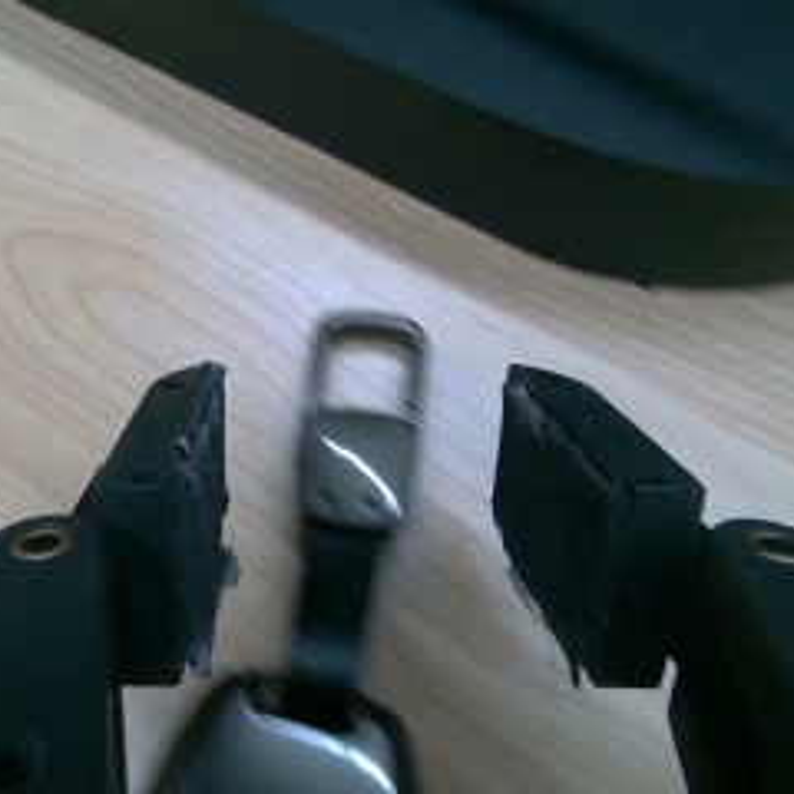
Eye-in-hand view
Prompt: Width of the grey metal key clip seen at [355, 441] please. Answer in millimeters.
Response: That'd be about 20 mm.

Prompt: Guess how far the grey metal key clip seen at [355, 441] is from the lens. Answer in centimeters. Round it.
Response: It's about 12 cm away.

